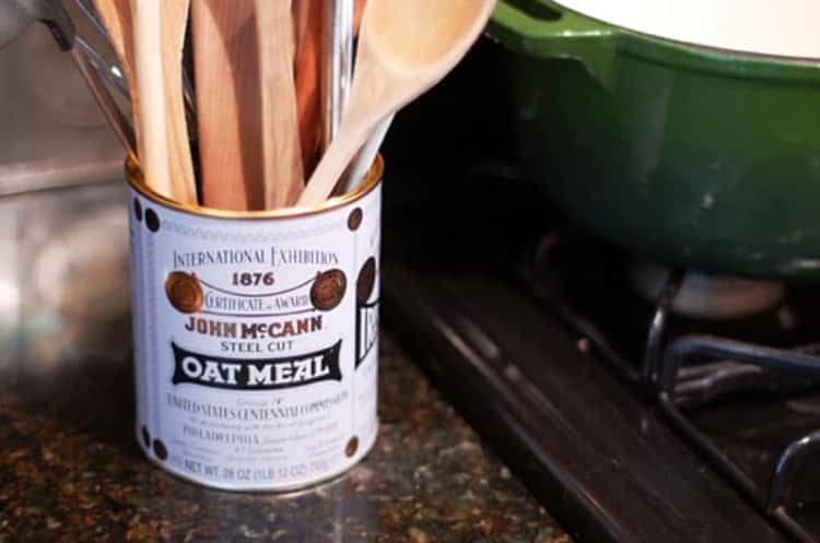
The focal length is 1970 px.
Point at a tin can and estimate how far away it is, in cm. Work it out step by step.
Position in the image: (255, 339)
Edge pixels: (255, 214), (258, 490)
Span in the image = √((258 − 255)² + (490 − 214)²) = 276 px
Real span ≈ 11.5 cm
Distance = focal length × real span / span in the image = 1970 × 11.5 / 276 = 82.1 cm
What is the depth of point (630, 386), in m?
0.925
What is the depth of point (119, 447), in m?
0.881
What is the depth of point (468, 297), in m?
0.983
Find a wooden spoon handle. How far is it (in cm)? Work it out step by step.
Position in the image: (336, 161)
Edge pixels: (306, 204), (363, 117)
Span in the image = √((363 − 306)² + (204 − 117)²) = 104 px
Real span ≈ 4.2 cm
Distance = focal length × real span / span in the image = 1970 × 4.2 / 104 = 79.6 cm
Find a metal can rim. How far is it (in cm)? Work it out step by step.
Position in the image: (256, 215)
Edge pixels: (131, 187), (381, 180)
Span in the image = √((381 − 131)² + (187 − 180)²) = 250 px
Real span ≈ 10.2 cm
Distance = focal length × real span / span in the image = 1970 × 10.2 / 250 = 80.4 cm
